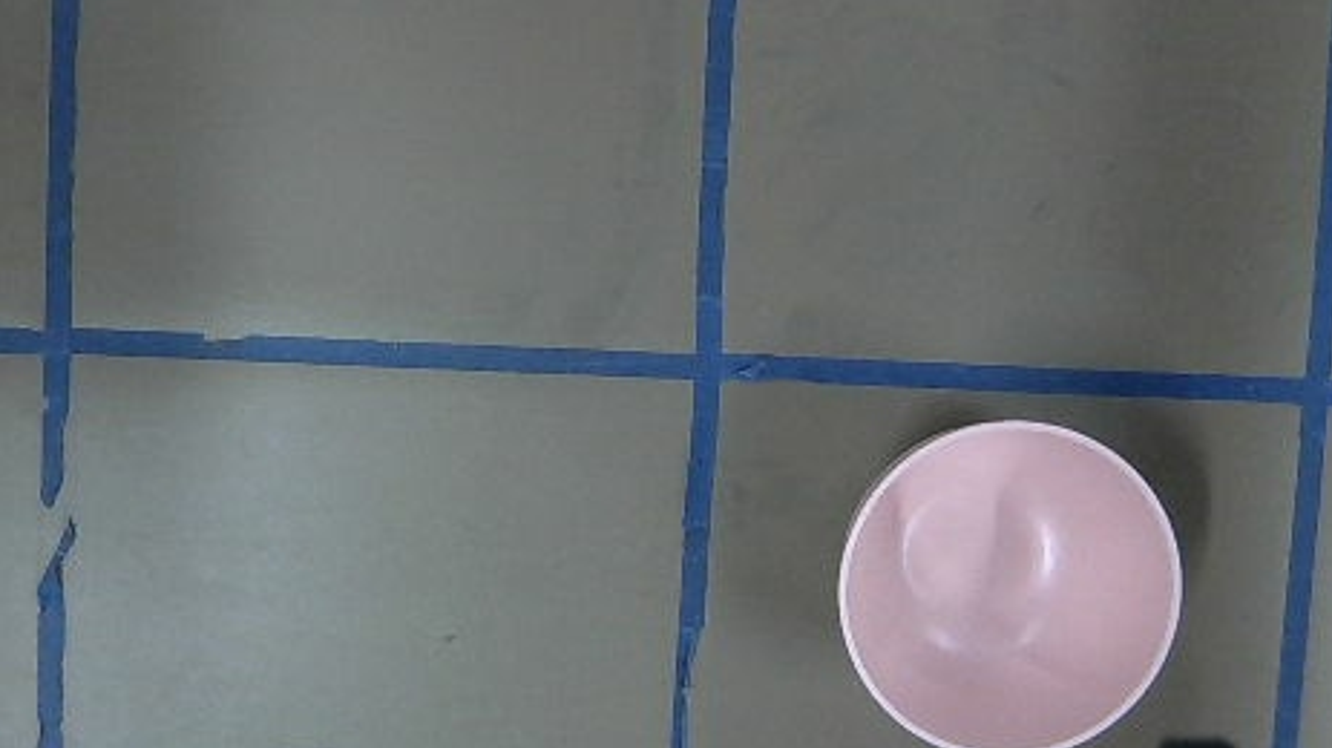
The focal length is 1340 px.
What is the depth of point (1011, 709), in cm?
48.4
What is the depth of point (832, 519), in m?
0.51
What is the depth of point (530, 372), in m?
0.50
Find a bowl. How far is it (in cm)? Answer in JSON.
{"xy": [1011, 568], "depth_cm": 51.1}
